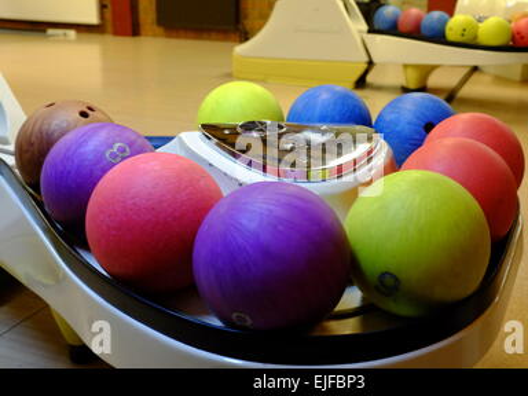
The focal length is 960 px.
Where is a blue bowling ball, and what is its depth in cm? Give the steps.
Pixel: (329, 106)
Edges: (292, 106), (369, 110)
Span in pixels = sqrt((369 - 292)^2 + (110 - 106)^2) = 77 px
True span ≈ 17.3 cm
Depth = focal length * true span / span in pixels = 960 * 17.3 / 77 = 215.7 cm
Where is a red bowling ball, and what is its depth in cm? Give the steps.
Pixel: (150, 220)
Edges: (125, 283), (175, 154)
Span in pixels = sqrt((175 - 125)^2 + (283 - 154)^2) = 138 px
True span ≈ 22.4 cm
Depth = focal length * true span / span in pixels = 960 * 22.4 / 138 = 155.8 cm
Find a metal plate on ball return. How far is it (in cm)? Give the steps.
Pixel: (294, 147)
Edges: (206, 138), (373, 153)
Span in pixels = sqrt((373 - 206)^2 + (153 - 138)^2) = 168 px
True span ≈ 30.9 cm
Depth = focal length * true span / span in pixels = 960 * 30.9 / 168 = 176.6 cm
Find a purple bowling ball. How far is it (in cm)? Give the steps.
Pixel: (271, 257)
Edges: (194, 263), (349, 253)
Span in pixels = sqrt((349 - 194)^2 + (263 - 253)^2) = 155 px
True span ≈ 23.2 cm
Depth = focal length * true span / span in pixels = 960 * 23.2 / 155 = 143.7 cm
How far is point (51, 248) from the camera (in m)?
1.724
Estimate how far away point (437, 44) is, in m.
4.508
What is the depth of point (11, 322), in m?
2.008
